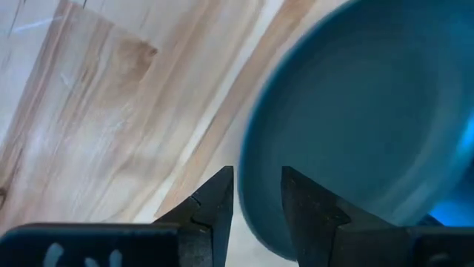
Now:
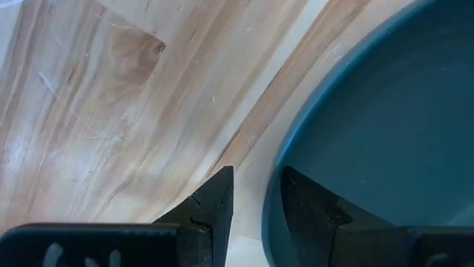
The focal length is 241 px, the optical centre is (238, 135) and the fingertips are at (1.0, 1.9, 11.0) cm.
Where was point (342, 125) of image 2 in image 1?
[294, 109]
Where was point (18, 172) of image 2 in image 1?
[37, 157]
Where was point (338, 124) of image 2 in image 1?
[291, 108]
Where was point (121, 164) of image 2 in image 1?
[122, 146]
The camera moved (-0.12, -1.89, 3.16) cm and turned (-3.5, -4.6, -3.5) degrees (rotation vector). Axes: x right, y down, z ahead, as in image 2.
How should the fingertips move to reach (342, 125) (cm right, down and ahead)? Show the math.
Same point in image 1: (294, 109)
Lens distortion: small
Without the rotation = (294, 109) rotated by (3.5, 4.6, 3.5) degrees = (317, 97)
Parallax in y = 97 - 125 = -28 px
Pixels from centre = 97 - 135 = -38 px
Depth = (focal length × move down - pixels from centre × move ahead) / parallax = (241 × (-1.89) - (-38) × 3.16) / (-28) = (-455.49 - (-120.08)) / (-28) = -335.41 / (-28) = 12.0 cm
Right of the camera = (x - centre x) × depth / focal length = (342 - 238) × 12.0 / 241 = 5.2 cm
Down from the camera = (y - centre y) × depth / focal length = (125 - 135) × 12.0 / 241 = -0.5 cm
From the fingertips = (right, down, depth) - fingertips = (5.2, -0.5, 12.0) - (1.0, 1.9, 11.0) = (4.2, -2.4, 1.0) cm
Between the fingers? no
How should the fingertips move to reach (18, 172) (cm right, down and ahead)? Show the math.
Same point in image 1: (37, 157)
Lens distortion: small
Without the rotation = (37, 157) rotated by (3.5, 4.6, 3.5) degrees = (68, 130)
Parallax in x = 68 - 18 = 50 px
Pixels from centre = 68 - 238 = -170 px
Depth = (focal length × move right - pixels from centre × move ahead) / parallax = (241 × (-0.12) - (-170) × 3.16) / 50 = (-28.92 - (-537.2)) / 50 = 508.28 / 50 = 10.2 cm
Right of the camera ≈ -9.5 cm
Down from the camera ≈ 1.6 cm
From the fingertips = (right, down, depth) - fingertips = (-9.5, 1.6, 10.2) - (1.0, 1.9, 11.0) = (-10.5, -0.3, -0.8) cm
Between the fingers? no
